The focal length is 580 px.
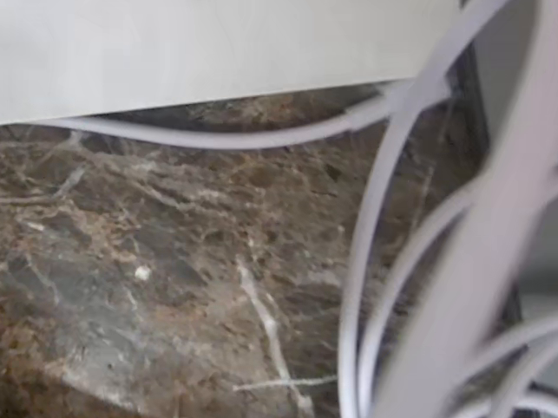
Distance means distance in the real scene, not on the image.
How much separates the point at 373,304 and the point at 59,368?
3.55 inches

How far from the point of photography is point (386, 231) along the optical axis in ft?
0.554

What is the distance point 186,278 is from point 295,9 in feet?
0.242

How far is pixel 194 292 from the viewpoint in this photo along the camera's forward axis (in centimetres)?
16.5

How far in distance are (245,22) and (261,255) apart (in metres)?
0.060

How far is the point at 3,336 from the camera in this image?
6.29 inches

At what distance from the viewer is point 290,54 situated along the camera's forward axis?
0.142 m

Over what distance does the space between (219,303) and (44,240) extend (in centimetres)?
5.2

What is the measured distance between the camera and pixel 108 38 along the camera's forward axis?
5.29 inches

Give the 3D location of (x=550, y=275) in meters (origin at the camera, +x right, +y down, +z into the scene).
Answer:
(0.066, 0.014, 0.164)

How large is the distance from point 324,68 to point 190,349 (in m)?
0.082

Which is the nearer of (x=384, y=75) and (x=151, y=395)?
(x=384, y=75)

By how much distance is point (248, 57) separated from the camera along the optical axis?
14.1 centimetres

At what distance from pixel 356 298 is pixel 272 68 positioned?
58 mm

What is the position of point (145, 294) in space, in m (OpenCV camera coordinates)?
(-0.038, 0.022, 0.163)

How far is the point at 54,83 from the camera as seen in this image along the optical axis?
134 mm

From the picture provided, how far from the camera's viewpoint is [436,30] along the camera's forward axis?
147 mm

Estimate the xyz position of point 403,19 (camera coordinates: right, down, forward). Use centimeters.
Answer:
(2.9, -4.3, 14.5)

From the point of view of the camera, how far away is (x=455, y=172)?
0.168 m
